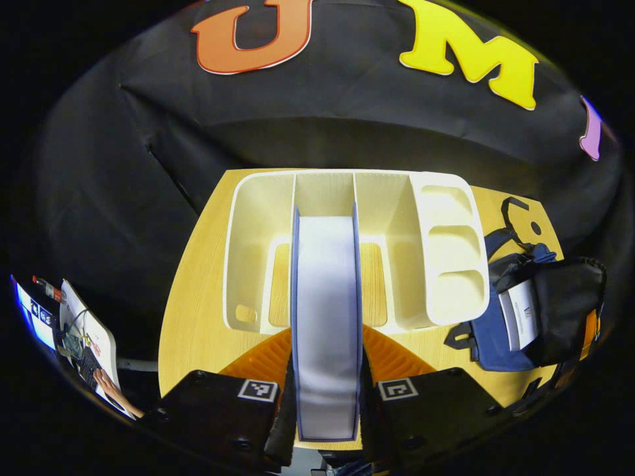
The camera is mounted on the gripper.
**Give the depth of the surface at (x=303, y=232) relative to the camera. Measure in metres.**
0.136

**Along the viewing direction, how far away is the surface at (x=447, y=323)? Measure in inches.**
7.8

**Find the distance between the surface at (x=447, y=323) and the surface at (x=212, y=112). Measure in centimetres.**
64.0

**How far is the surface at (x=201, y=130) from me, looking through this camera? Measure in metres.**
0.419

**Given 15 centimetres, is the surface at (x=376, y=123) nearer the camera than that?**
no

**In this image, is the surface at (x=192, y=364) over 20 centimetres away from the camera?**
yes

